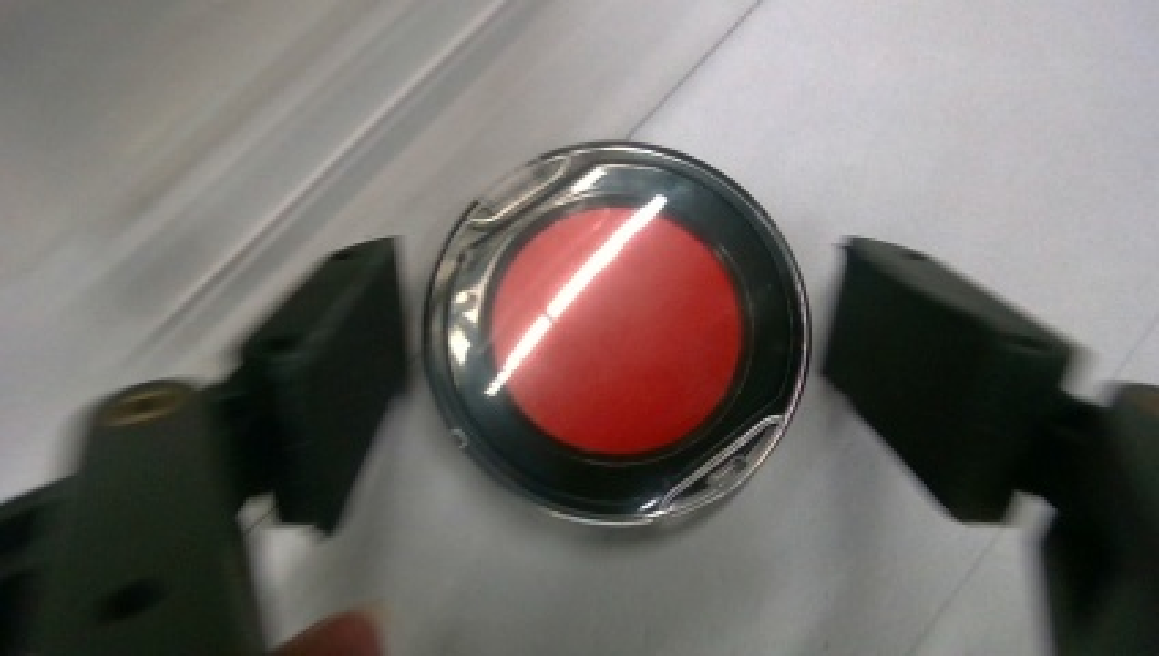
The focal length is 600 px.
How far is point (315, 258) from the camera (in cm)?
10.4
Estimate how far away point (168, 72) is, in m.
0.110
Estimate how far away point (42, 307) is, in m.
0.102
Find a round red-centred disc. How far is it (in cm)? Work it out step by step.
Pixel: (616, 321)
Edges: (492, 327), (738, 335)
Size in pixels = sqrt((738 - 492)**2 + (335 - 327)**2) = 246 px
Actual size ~ 4.0 cm
Depth = focal length * actual size / size in pixels = 600 * 4.0 / 246 = 9.8 cm
